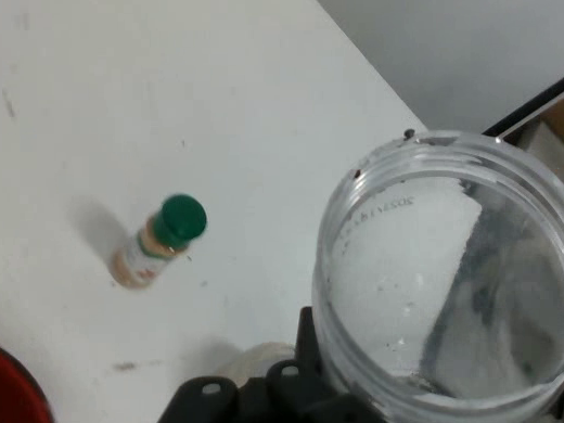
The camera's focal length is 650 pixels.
**Which side of centre, right or left, is the only one the green-capped spice bottle at column 170, row 229 is present in?**
Left.

**After a horizontal flip of this frame, like a selfie preview, where would the green-capped spice bottle at column 170, row 229 appear: left or right?**
Right.

